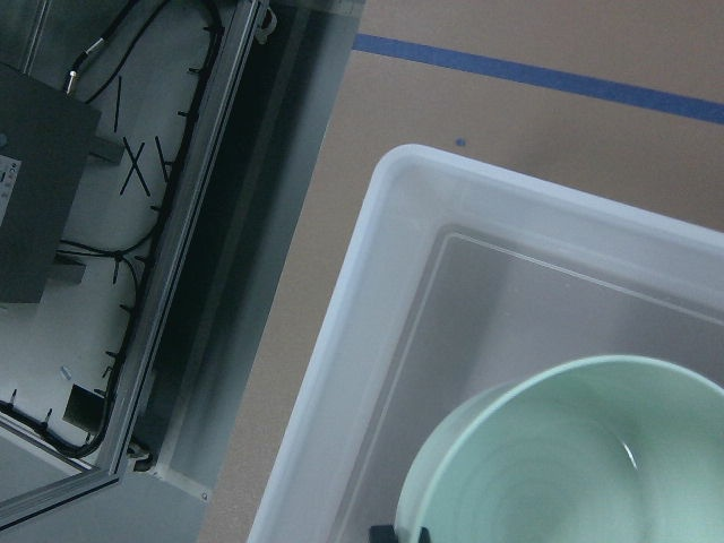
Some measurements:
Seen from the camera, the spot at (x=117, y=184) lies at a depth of 126.0 centimeters.
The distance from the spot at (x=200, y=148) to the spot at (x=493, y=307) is 106.0 centimeters.
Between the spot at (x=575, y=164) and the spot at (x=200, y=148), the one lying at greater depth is the spot at (x=200, y=148).
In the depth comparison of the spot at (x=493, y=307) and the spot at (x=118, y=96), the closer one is the spot at (x=493, y=307).
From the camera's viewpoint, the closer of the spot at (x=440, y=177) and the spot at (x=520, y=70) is the spot at (x=440, y=177).
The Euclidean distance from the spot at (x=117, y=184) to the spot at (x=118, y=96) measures 21.6 centimeters.
